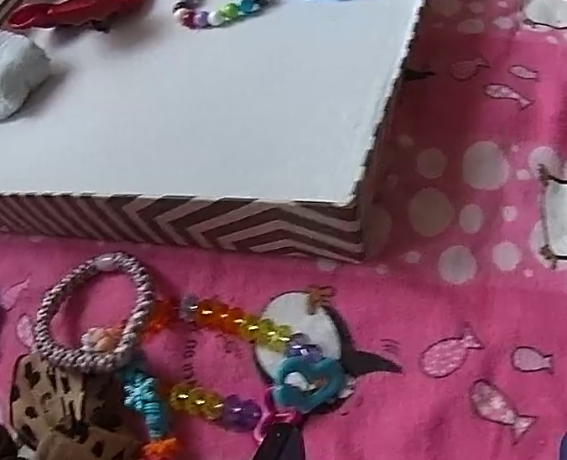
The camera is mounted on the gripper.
From the viewpoint of this photo, the spot at pixel (455, 252) is 17.5 cm away.
The image puts the spot at pixel (200, 179) at a depth of 22.3 cm.
From the look of it, the spot at pixel (96, 74) is 29.6 cm from the camera.
The distance between the camera and the spot at pixel (96, 182) comes out to 24.2 cm.
